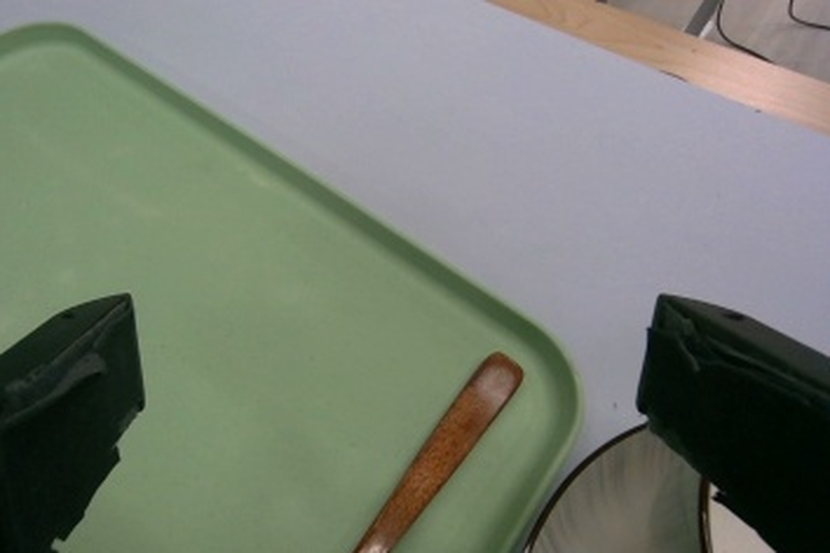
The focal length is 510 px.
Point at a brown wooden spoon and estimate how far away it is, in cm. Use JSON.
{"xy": [491, 387], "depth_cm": 19.5}
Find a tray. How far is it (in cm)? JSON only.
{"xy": [57, 188], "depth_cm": 25.2}
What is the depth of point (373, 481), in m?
0.18
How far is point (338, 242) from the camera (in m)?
0.24
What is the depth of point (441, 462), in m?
0.18
